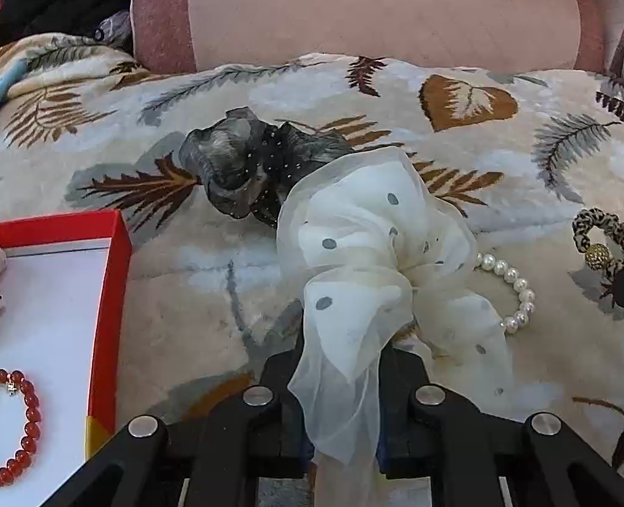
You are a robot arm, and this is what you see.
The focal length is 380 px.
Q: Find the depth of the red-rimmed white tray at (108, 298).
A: 16.8 cm
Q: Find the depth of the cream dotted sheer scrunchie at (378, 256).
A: 11.1 cm
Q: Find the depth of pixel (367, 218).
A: 11.7 cm
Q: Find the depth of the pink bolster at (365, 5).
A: 41.9 cm
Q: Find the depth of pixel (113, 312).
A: 17.4 cm
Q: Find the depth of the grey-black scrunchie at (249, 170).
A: 20.4 cm
